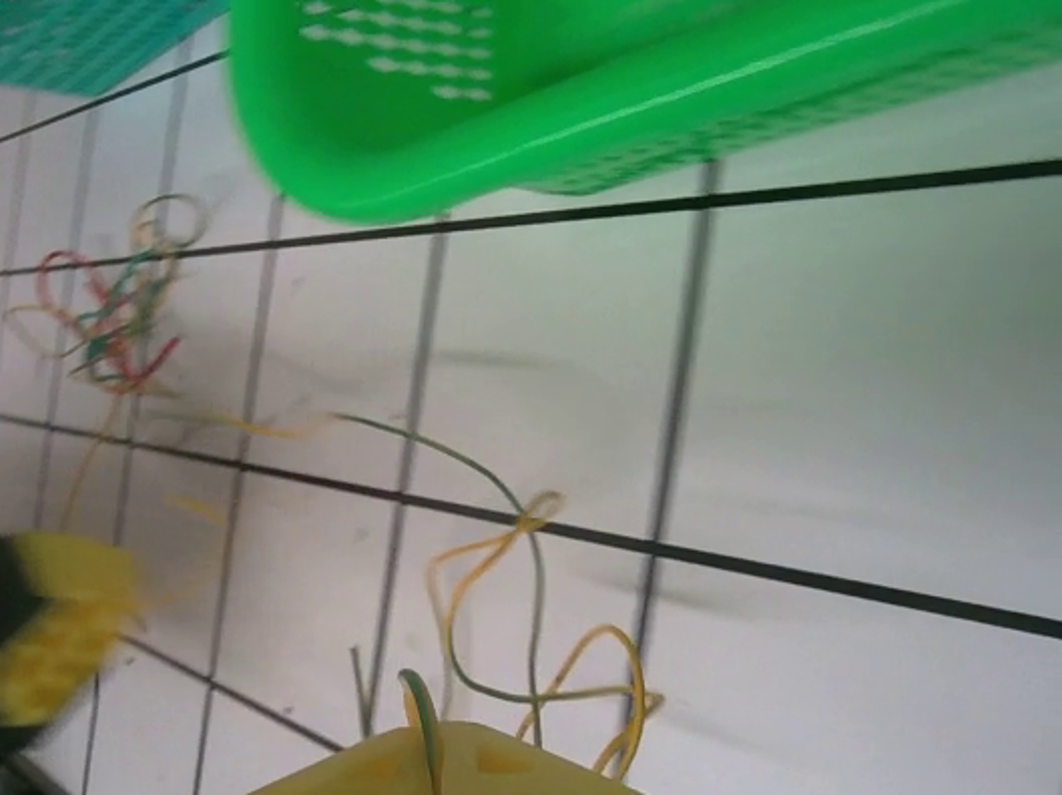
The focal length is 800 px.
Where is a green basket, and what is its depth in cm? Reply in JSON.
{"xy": [394, 105], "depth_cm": 23.0}
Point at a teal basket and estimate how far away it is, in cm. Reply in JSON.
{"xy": [43, 37], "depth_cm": 37.9}
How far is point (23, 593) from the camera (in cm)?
24.7
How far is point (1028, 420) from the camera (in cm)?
17.3
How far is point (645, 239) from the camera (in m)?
0.236
